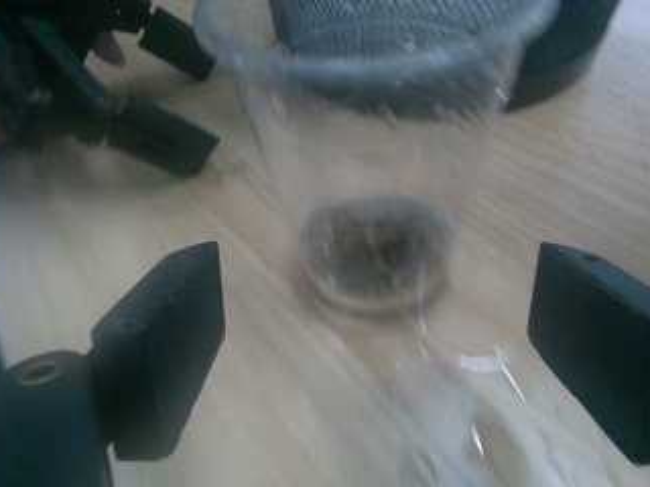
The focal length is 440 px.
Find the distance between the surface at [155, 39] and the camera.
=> Close to 23.8 centimeters.
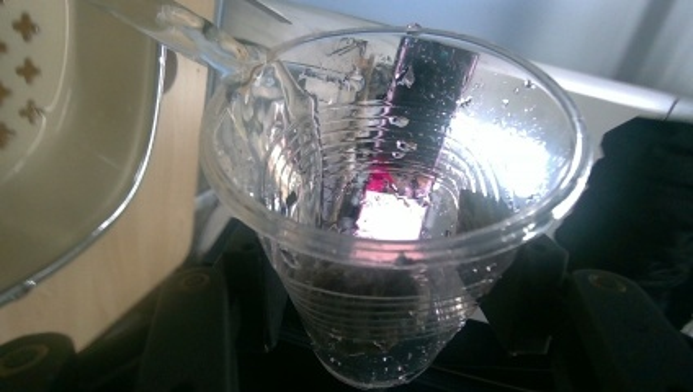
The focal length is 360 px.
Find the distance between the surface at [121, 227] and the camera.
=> Close to 32.3 centimeters.
